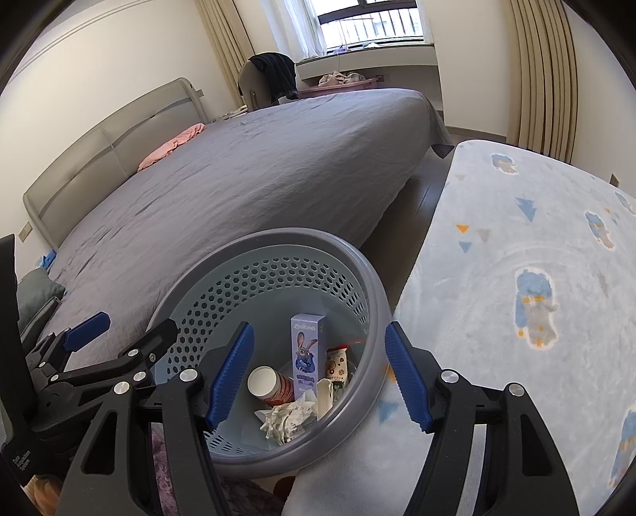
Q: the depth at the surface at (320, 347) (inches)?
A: ~13.8 inches.
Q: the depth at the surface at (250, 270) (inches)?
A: ~12.7 inches.
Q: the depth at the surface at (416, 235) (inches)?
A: ~37.2 inches.
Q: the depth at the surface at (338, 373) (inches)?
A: ~14.2 inches.
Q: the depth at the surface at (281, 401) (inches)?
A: ~13.8 inches.
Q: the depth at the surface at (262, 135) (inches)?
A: ~25.9 inches.
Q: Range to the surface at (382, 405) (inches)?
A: ~5.8 inches.
